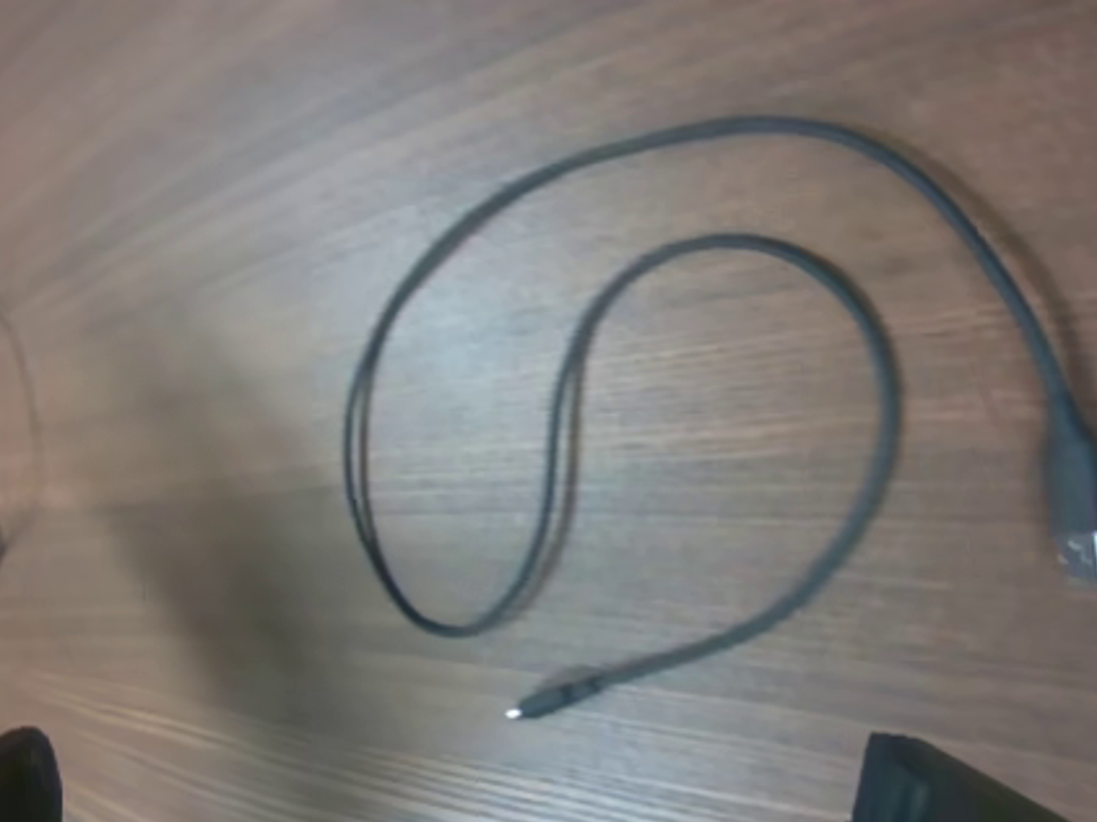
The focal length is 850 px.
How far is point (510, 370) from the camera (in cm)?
32.5
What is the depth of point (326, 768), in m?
0.42
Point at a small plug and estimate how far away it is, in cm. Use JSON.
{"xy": [1077, 472], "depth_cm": 21.8}
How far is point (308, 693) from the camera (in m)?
0.42
